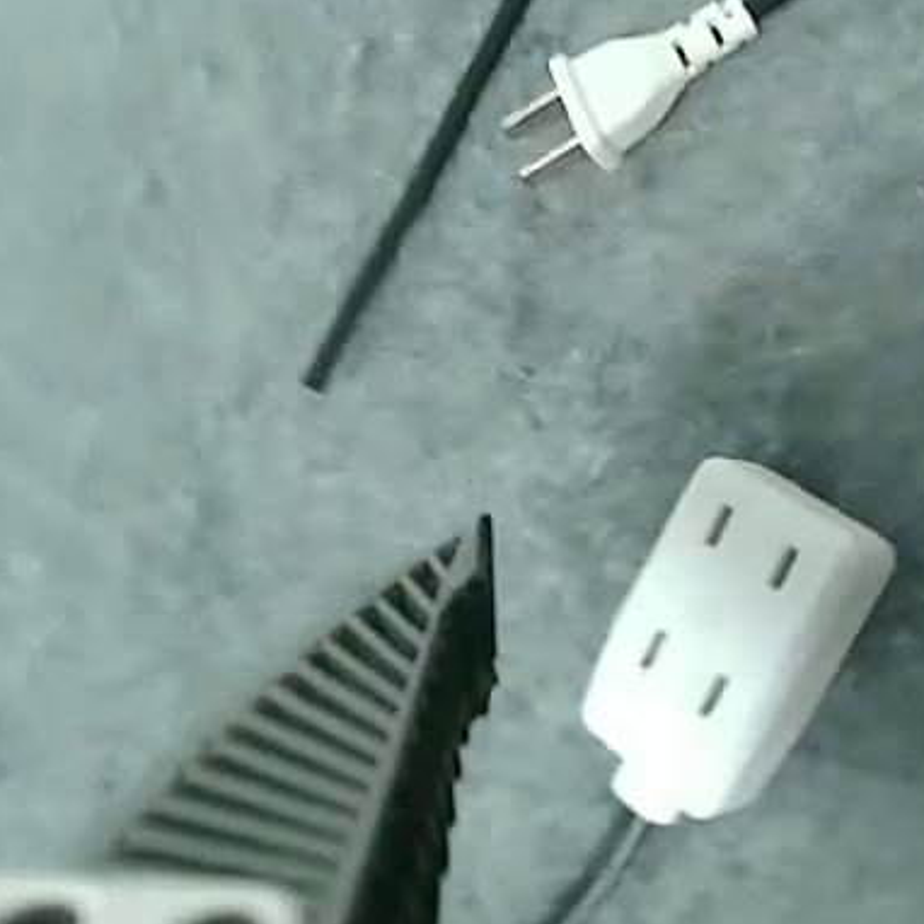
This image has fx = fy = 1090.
What distance is the white plastic two-outlet socket block from the camera at? Round it. -> Approx. 6 inches
Quick one: is the white plastic two-outlet socket block under 0.6 inches wide? -> No
Quick question, how long is the white plastic two-outlet socket block? Round it. -> Approx. 2 inches
